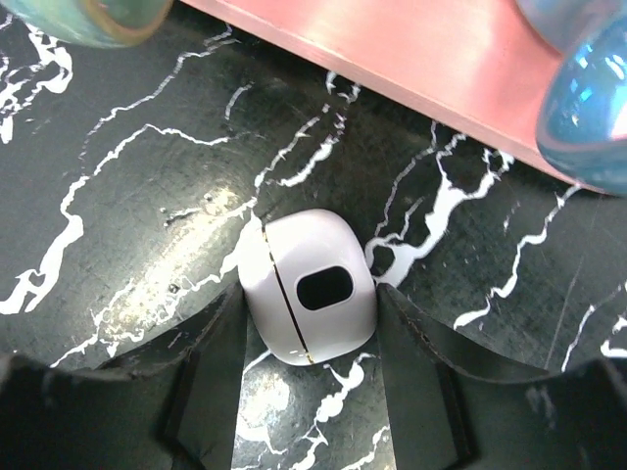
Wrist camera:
- Distance from camera: which is greater, point (404,332) or point (87,160)?
- Point (87,160).
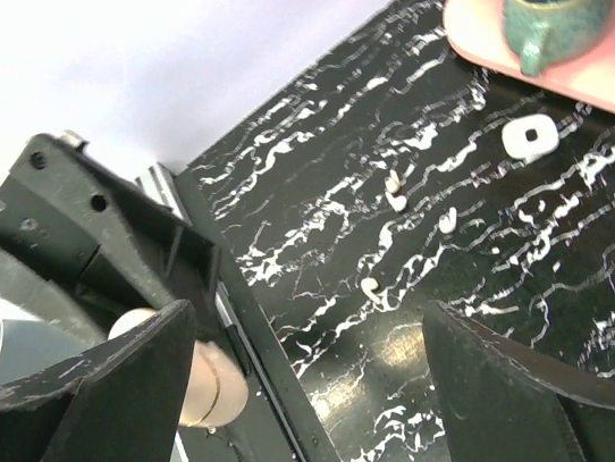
- Distance from camera: which is greater, point (376,334) or point (213,349)?
- Point (376,334).
